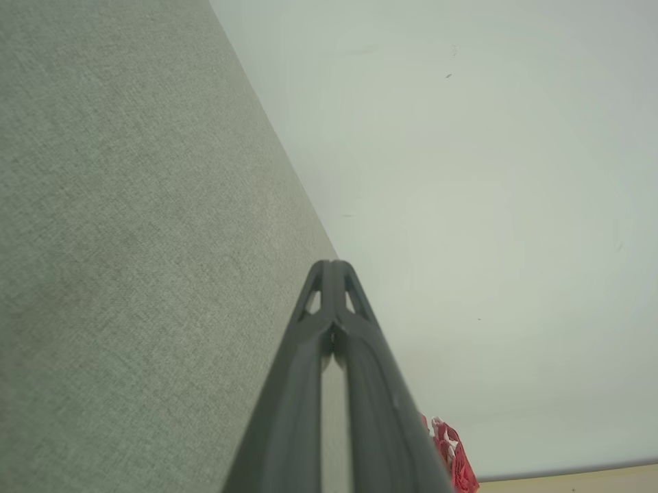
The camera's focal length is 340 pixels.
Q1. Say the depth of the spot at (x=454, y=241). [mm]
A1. ~710 mm.

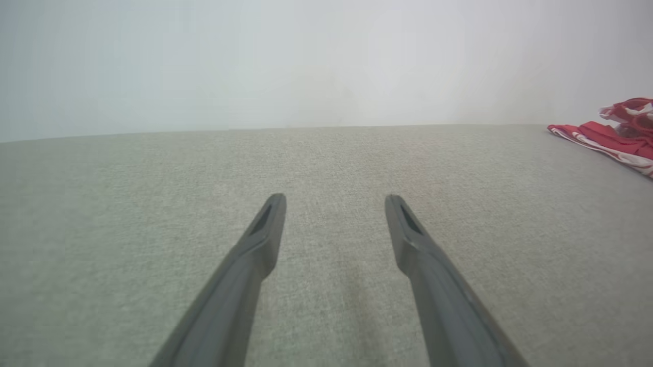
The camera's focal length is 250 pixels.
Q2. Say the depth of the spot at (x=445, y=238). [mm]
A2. ~169 mm.

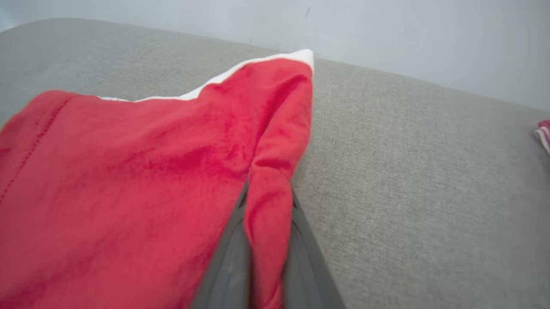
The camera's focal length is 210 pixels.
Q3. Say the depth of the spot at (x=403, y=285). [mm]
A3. ~110 mm.

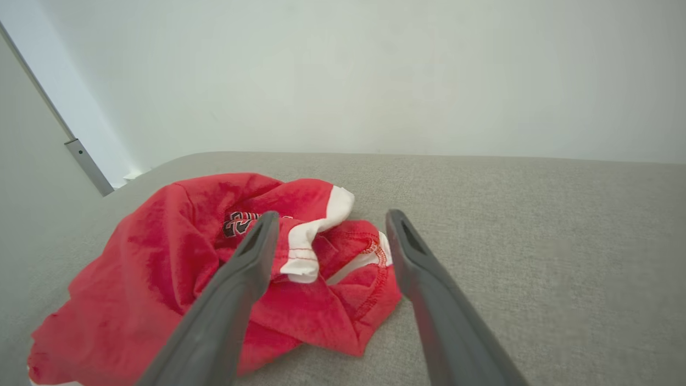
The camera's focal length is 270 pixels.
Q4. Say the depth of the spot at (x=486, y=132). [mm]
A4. ~515 mm.

